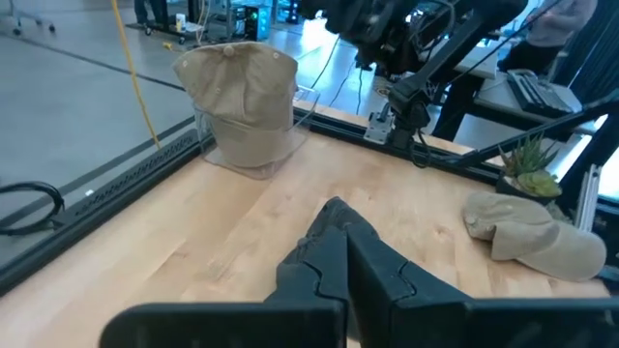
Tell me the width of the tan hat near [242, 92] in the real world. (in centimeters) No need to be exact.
~17 cm

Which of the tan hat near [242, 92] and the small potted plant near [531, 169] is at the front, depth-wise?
The tan hat

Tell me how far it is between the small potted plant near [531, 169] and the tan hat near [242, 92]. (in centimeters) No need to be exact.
~56 cm

